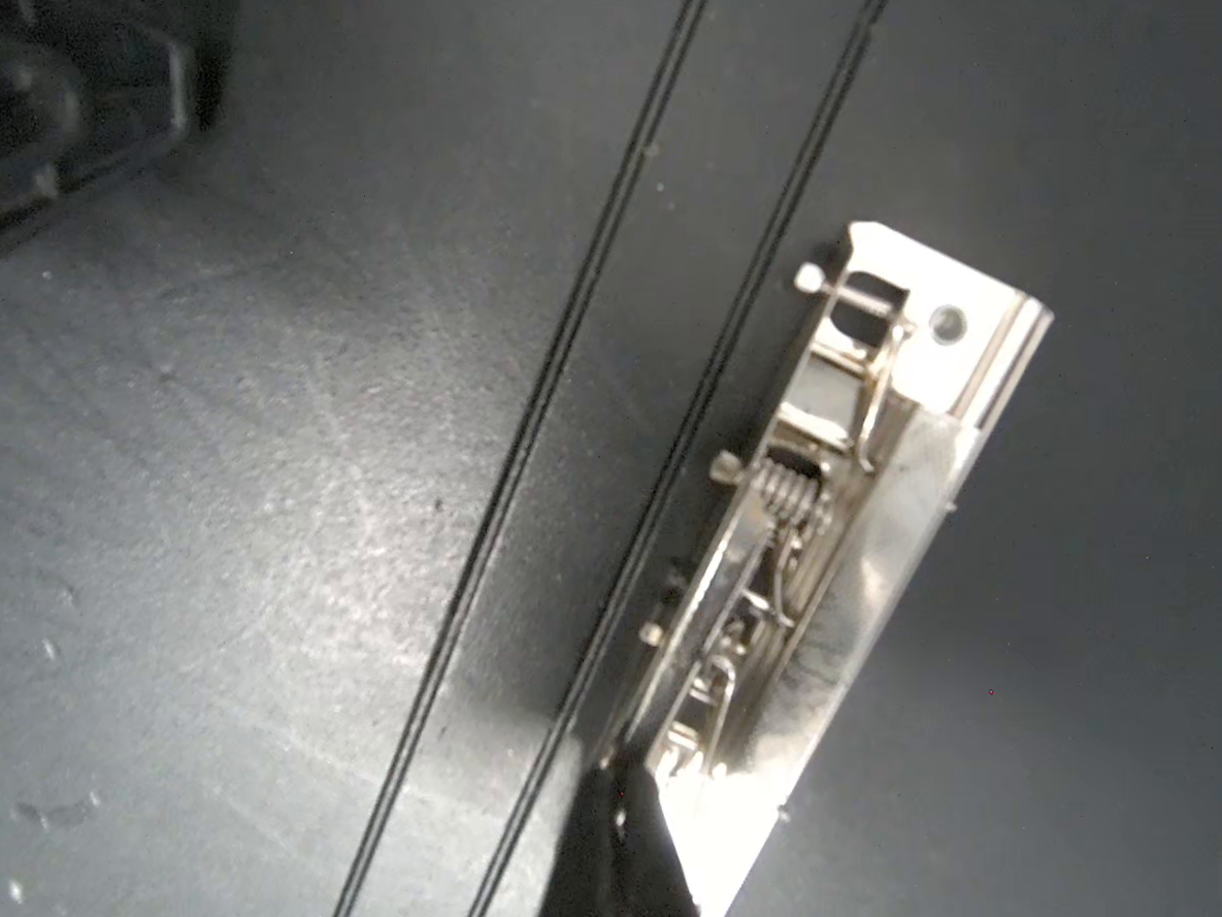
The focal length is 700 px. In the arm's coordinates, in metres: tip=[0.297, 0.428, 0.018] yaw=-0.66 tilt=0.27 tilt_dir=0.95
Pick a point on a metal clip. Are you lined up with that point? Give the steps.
Metal clip: pixel (921, 341)
Spot straight below the gripper: (615, 761)
Error right in the picture ≈ 0.040 m
Error up in the picture ≈ 0.059 m
Picture right, in the arm's axes = (cos(yaw), sin(yaw)) = (cos(-0.66), sin(-0.66)) = (0.790, -0.613)
Picture up, in the arm's axes = (-sin(yaw), cos(yaw)) = (0.613, 0.790)
Move = error right * picture right + error up * picture up = 0.040 * (0.790, -0.613) + 0.059 * (0.613, 0.790) = (0.068, 0.022) m
Goal = tip + move = (0.297, 0.428) + (0.068, 0.022) = (0.365, 0.450) m
Length of the move = sqrt(0.068^2 + 0.022^2) = 0.071 m
Lined up (within 0.02 m)? 0.071 >= 0.02, so no
